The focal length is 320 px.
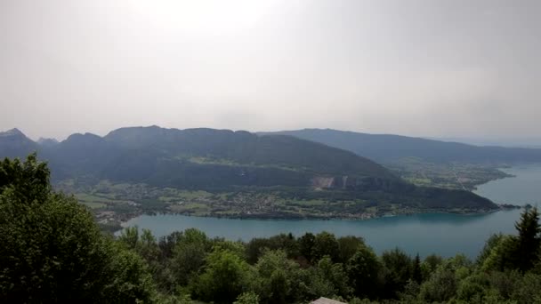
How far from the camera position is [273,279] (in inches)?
937

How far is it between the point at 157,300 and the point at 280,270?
36.4 ft

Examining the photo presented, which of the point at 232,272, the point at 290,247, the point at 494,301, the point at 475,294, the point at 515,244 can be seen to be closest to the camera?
the point at 494,301

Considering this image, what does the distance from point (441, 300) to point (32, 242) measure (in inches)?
1020

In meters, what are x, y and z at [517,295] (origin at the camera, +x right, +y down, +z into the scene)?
(14.05, 8.18, 17.98)

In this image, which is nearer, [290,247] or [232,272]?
[232,272]

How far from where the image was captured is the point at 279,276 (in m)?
24.0

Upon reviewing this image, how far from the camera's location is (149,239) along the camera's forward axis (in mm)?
38062

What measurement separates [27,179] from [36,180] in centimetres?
51

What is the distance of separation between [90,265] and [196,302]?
33.5 ft

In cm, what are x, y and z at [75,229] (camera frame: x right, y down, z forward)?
(-858, 342, 1388)

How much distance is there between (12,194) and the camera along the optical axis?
51.3 ft

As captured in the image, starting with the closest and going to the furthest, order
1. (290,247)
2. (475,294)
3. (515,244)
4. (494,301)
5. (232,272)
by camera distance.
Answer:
(494,301), (475,294), (232,272), (515,244), (290,247)

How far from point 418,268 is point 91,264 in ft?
130

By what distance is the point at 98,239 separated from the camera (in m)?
14.5

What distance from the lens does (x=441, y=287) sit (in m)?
24.5

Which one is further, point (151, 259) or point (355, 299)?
point (151, 259)

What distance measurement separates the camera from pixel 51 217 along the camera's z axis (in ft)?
44.7

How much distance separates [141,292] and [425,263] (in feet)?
140

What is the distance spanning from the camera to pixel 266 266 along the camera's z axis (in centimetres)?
2756

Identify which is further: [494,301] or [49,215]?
[494,301]

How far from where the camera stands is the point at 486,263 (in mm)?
33062

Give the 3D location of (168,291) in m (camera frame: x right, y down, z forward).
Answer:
(-7.94, 10.85, 24.62)
